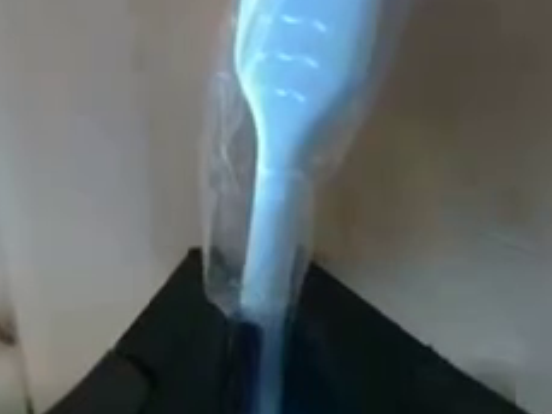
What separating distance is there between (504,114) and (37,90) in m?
0.06

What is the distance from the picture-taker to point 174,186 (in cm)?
11.1

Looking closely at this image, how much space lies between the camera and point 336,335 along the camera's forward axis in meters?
0.08

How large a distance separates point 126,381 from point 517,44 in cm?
6.0

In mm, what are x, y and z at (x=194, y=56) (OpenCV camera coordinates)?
(-11, -20, 101)

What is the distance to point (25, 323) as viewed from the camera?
0.13 m

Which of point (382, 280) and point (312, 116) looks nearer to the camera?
point (312, 116)

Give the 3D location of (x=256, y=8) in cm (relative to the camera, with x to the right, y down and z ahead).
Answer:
(-0.2, -2.3, 8.8)

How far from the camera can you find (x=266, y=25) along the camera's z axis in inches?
3.44

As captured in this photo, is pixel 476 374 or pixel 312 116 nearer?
pixel 312 116

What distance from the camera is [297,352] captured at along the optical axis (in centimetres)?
8.7

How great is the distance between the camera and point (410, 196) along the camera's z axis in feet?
0.35

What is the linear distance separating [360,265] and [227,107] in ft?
0.10

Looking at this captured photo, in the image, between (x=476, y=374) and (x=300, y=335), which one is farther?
(x=476, y=374)

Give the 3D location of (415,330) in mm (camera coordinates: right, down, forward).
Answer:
(19, 18, 116)

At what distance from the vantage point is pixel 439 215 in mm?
107

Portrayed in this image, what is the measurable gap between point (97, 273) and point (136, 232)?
0.035ft

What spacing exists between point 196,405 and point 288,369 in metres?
0.03

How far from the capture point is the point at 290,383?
3.61 inches

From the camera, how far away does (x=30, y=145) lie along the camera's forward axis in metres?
0.11
